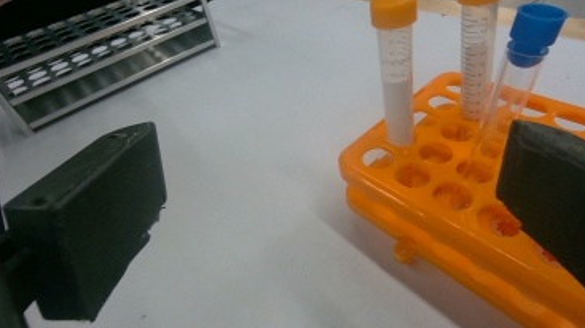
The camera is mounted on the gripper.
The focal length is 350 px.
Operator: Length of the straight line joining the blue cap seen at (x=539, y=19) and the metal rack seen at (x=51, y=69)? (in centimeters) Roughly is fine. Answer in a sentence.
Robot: The real-world distance between the blue cap seen at (x=539, y=19) and the metal rack seen at (x=51, y=69) is approximately 46 centimetres.
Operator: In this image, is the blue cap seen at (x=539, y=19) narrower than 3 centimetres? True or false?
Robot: True.
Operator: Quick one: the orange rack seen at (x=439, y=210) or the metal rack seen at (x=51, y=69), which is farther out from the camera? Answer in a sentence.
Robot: Of the metal rack seen at (x=51, y=69) and the orange rack seen at (x=439, y=210), the one sitting further away is the metal rack.
